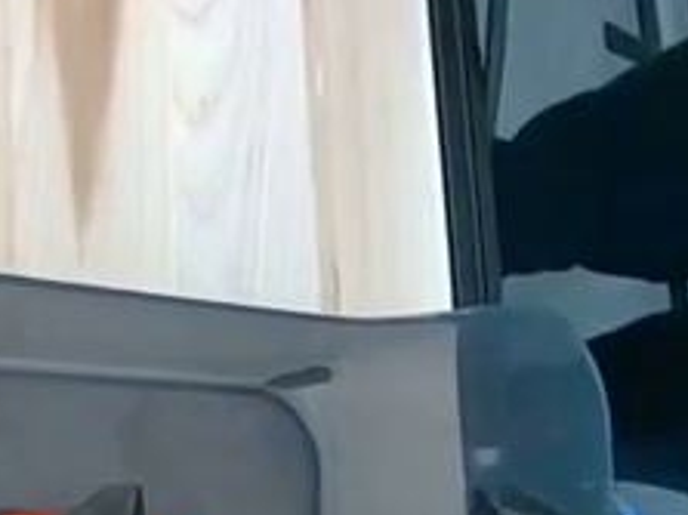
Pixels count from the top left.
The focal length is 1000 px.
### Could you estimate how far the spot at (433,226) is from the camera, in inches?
12.1

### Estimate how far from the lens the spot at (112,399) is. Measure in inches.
8.8

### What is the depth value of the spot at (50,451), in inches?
8.4

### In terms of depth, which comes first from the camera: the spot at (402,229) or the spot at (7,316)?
spot at (7,316)

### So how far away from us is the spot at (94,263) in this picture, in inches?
9.0

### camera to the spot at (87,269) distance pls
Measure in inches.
9.0

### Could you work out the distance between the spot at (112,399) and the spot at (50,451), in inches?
0.8

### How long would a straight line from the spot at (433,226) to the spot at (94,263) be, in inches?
4.5

